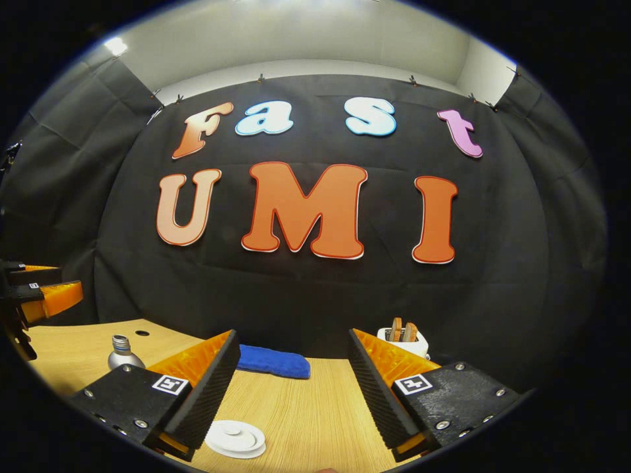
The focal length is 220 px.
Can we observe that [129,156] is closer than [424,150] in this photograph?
No

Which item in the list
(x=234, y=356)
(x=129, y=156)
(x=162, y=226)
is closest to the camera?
(x=234, y=356)

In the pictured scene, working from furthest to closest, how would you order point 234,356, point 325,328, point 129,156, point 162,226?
point 129,156
point 162,226
point 325,328
point 234,356

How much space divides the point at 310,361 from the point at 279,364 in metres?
0.107

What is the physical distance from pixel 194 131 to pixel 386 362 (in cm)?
98.0

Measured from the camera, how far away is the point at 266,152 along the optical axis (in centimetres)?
61.4

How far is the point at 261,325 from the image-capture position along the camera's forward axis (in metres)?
0.540

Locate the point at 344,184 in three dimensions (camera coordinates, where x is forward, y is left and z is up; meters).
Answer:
(0.573, -0.085, 0.168)

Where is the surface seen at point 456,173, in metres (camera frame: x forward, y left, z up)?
(0.544, -0.475, 0.239)

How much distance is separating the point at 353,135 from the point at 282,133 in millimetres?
238

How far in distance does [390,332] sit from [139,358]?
0.668m

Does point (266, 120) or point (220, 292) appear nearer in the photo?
point (220, 292)

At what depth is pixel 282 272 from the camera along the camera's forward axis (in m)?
0.553

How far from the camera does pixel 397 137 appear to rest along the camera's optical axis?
23.08 inches

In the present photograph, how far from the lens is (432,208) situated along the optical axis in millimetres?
530

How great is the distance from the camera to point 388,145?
1.916 ft

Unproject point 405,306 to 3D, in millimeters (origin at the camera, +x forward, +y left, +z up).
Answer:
(516, -257, -217)

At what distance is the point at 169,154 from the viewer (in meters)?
0.650

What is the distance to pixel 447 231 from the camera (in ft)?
1.693

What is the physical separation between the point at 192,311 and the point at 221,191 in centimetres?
46.0

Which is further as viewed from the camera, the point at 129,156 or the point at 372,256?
the point at 129,156

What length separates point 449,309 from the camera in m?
0.496

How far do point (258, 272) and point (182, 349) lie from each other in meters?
0.375
